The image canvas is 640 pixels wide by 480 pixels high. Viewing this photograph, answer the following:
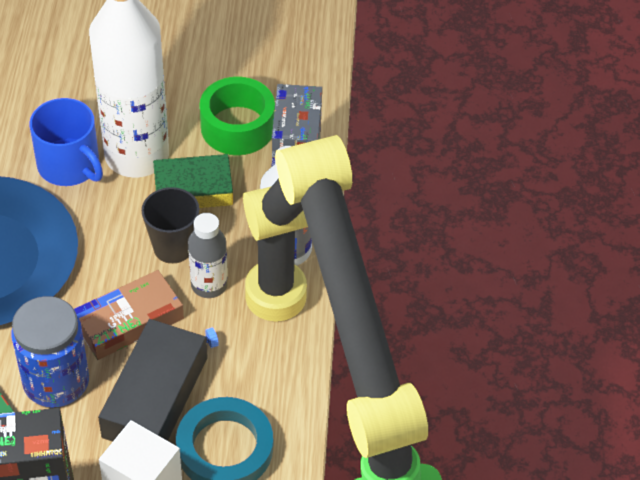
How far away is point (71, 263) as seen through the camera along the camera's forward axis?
203.0 centimetres

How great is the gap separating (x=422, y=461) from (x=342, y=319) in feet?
3.760

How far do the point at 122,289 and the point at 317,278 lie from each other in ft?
0.822

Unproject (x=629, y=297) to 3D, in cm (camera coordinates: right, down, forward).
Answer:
(56.6, 10.5, 292.0)

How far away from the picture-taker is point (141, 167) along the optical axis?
213.2cm

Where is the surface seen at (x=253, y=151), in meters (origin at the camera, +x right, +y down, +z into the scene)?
(-0.091, -0.121, 2.176)

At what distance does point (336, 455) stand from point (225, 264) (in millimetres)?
794

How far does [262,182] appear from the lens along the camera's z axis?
1976 mm

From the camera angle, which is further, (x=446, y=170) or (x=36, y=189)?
(x=446, y=170)

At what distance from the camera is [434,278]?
2935 mm

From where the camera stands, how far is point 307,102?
2024 millimetres

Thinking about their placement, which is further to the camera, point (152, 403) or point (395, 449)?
point (152, 403)

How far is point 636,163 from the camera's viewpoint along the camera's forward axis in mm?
3119

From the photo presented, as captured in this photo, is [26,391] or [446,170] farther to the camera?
[446,170]

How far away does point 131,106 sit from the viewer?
203.5 centimetres

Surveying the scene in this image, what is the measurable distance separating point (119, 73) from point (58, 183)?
0.218m

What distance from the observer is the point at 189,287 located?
2036mm
